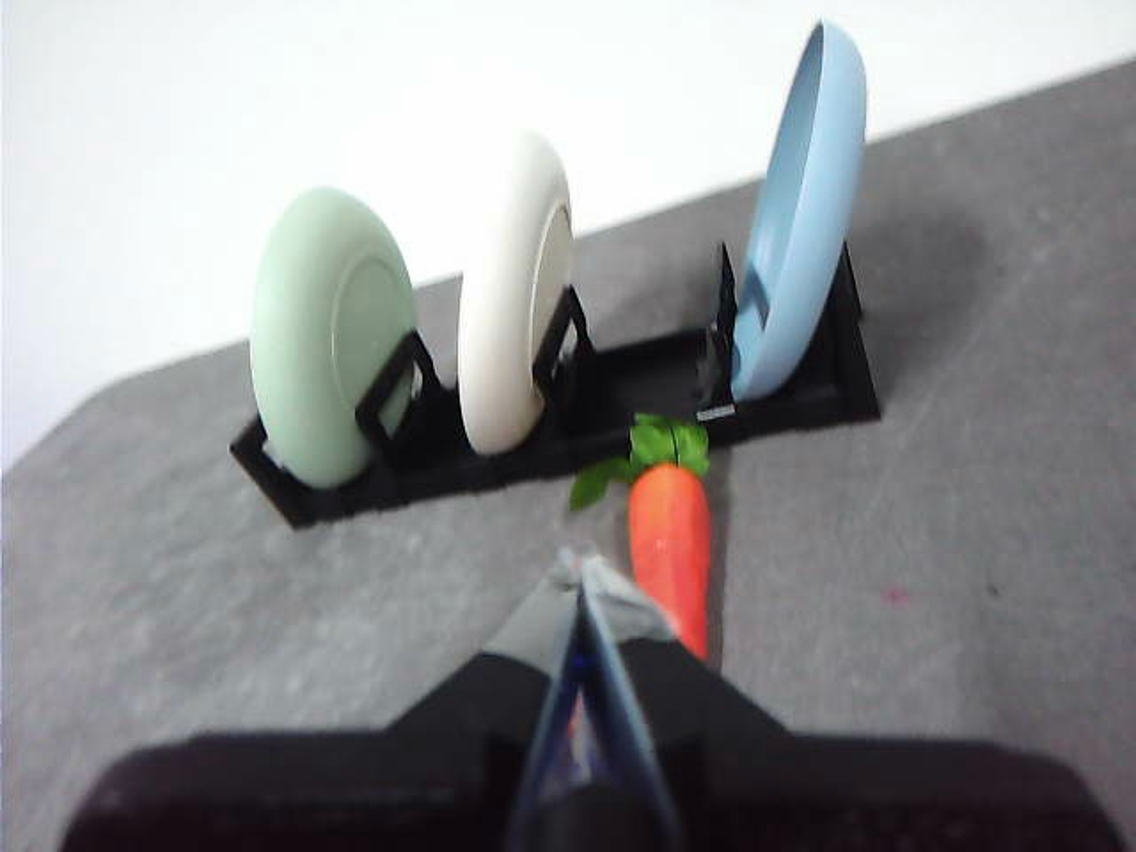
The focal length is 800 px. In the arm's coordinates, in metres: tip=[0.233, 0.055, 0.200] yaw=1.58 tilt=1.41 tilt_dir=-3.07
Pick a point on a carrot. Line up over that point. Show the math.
Carrot: pixel (670, 535)
Where the gripper would land: below the image
Gap right in the image ≈ -0.010 m
Gap up in the image ≈ 0.190 m
Image right, in the arm's axes = (cos(yaw), sin(yaw)) = (cos(1.58), sin(1.58)) = (-0.009, 1.000)
Image up, in the arm's axes = (-sin(yaw), cos(yaw)) = (-1.000, -0.009)
Move = gap right × image right + gap up × image up = -0.010 × (-0.009, 1.000) + 0.190 × (-1.000, -0.009) = (-0.190, -0.012) m
New position = tip + move = (0.233, 0.055) + (-0.190, -0.012) = (0.043, 0.043) m
Length of the move = √((-0.190)² + (-0.012)²) = 0.190 m
Lined up to begin with (within 0.02 m)? 0.190 ≥ 0.02, so no
